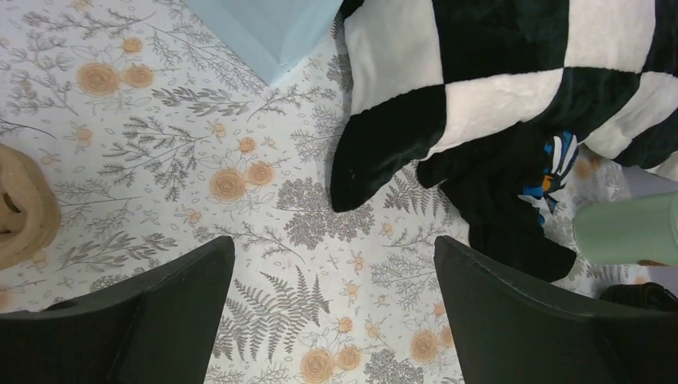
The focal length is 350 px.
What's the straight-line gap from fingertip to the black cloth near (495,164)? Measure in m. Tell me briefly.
Approximately 0.357m.

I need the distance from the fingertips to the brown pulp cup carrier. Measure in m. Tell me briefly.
Approximately 0.277m.

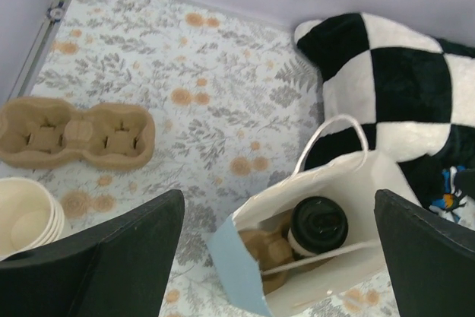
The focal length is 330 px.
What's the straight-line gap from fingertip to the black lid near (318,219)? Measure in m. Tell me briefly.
Approximately 0.350m.

